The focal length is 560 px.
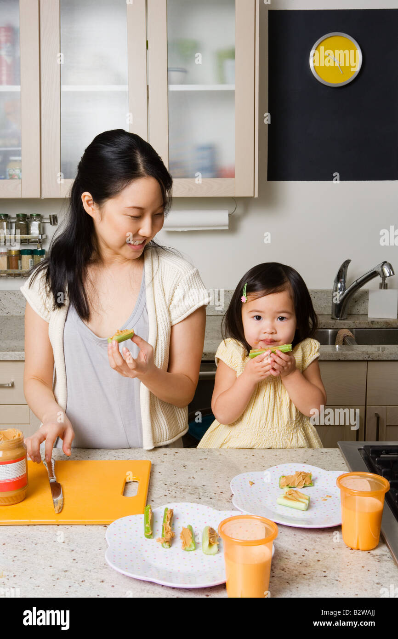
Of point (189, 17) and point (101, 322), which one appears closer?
point (101, 322)

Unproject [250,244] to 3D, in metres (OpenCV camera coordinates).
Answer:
(0.25, -0.37, 2.75)

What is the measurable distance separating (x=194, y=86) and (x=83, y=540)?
201 cm

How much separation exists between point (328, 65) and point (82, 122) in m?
1.19

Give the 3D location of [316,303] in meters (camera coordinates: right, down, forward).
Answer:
(0.58, -0.08, 2.75)

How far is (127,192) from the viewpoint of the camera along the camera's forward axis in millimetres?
1214

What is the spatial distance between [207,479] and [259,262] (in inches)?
71.5

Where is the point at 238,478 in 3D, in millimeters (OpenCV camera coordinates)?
(72, 288, 1020)

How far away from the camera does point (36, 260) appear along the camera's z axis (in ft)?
8.79

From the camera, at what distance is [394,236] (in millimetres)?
2775

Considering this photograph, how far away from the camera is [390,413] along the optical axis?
221 cm

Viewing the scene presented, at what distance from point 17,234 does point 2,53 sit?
777mm

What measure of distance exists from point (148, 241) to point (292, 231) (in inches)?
63.0

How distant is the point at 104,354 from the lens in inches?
51.7

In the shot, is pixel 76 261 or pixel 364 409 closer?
pixel 76 261

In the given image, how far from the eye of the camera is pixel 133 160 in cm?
122

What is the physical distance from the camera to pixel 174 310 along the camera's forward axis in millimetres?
1328

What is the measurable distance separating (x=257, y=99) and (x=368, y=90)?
671mm

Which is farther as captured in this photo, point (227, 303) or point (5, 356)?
point (227, 303)

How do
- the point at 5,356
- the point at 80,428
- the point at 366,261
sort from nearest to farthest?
the point at 80,428 < the point at 5,356 < the point at 366,261

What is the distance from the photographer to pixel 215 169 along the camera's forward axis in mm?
2391

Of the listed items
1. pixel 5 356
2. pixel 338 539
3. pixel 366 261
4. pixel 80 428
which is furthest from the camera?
pixel 366 261

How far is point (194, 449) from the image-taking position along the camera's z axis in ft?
3.95
